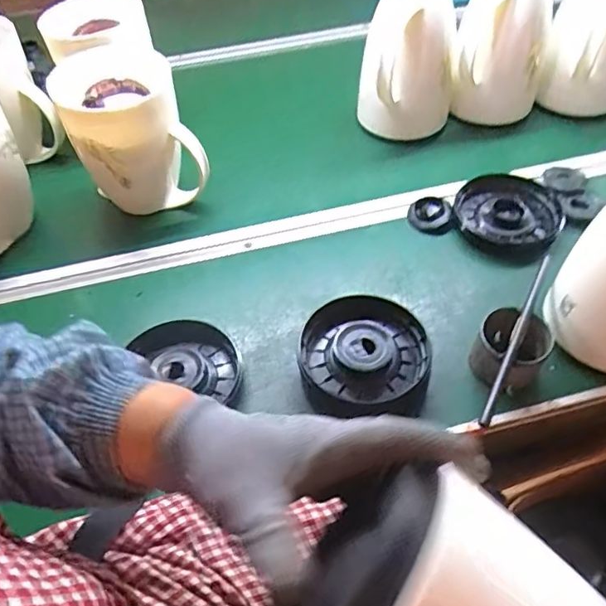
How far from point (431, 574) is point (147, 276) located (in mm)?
579

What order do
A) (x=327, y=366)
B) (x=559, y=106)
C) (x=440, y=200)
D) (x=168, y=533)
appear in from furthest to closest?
(x=559, y=106) → (x=440, y=200) → (x=327, y=366) → (x=168, y=533)

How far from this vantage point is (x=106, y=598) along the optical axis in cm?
26.9

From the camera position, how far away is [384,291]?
2.185 feet

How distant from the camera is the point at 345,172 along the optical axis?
32.35 inches

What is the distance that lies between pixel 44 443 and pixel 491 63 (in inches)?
30.88

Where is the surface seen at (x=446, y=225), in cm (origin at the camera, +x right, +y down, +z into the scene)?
(19.0, -10.2, 73.1)

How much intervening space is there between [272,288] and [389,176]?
0.280 meters

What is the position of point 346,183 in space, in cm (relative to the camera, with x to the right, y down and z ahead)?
(6.4, -17.6, 81.7)

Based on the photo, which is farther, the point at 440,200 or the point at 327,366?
the point at 440,200

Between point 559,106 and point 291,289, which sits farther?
point 559,106

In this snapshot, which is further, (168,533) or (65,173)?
(65,173)

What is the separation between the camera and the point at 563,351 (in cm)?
61.3

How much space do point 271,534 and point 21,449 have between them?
14.2 centimetres

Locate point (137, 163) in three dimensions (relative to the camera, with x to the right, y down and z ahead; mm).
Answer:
(-205, -172, 679)

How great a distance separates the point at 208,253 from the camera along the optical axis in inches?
28.12

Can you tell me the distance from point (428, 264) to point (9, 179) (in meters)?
0.514

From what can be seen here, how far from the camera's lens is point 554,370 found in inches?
23.95

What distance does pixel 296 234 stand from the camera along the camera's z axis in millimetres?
731

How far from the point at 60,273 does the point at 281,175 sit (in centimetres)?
33.8

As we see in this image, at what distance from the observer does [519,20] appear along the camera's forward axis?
770 millimetres

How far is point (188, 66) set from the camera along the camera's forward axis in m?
0.916

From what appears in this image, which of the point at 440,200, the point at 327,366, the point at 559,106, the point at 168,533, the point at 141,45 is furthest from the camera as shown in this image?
the point at 559,106
